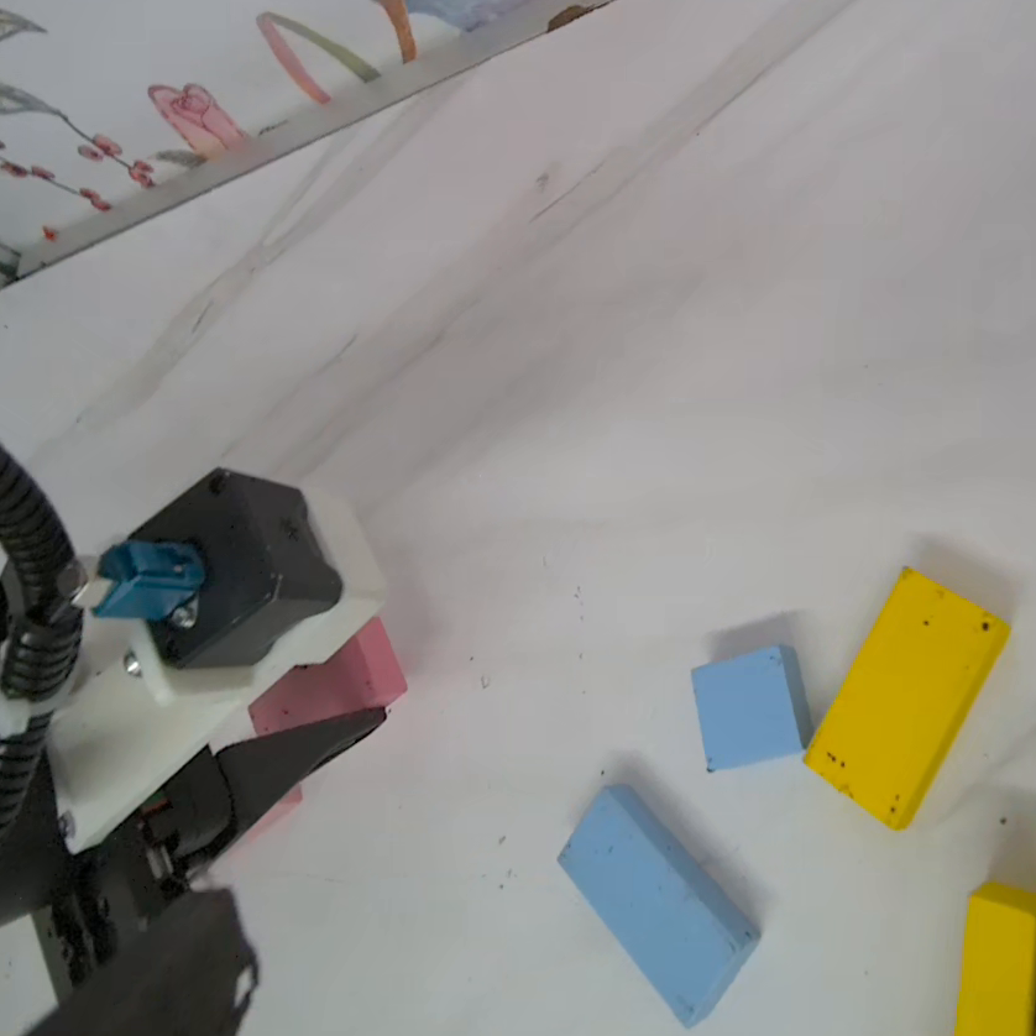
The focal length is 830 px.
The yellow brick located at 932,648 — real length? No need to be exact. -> about 0.06 m
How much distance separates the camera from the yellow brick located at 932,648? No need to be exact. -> about 0.23 m
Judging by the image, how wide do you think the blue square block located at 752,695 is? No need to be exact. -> about 0.03 m
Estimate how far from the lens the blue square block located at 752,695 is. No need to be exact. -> about 0.25 m
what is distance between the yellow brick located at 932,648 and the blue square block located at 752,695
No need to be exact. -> about 0.05 m
